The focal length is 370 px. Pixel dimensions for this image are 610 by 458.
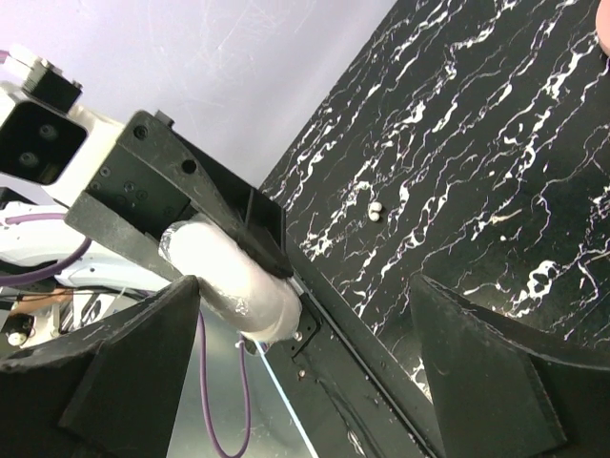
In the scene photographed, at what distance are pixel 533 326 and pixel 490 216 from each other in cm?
13.8

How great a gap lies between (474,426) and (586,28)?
22.33 inches

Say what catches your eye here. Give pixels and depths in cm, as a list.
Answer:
- case (233, 272): 15.3 cm

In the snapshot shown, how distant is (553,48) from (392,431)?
52.4 centimetres

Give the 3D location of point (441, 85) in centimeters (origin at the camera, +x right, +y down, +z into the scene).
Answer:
(20.7, -23.0, 57.8)

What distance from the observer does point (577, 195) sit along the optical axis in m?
0.400

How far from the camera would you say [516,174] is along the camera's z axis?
452 millimetres

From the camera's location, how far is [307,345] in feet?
1.843

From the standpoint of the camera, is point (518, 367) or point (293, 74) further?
point (293, 74)

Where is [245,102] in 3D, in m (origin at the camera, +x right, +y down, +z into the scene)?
(-0.126, -0.260, 0.742)

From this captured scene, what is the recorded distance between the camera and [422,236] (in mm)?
505

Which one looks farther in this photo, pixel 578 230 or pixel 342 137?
pixel 342 137

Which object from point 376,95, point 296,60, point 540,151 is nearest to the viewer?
point 540,151

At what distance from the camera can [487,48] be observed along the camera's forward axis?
0.547 m

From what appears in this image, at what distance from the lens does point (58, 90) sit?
19.8 centimetres

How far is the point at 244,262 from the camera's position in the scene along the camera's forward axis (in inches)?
6.24

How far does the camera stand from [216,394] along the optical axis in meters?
0.652
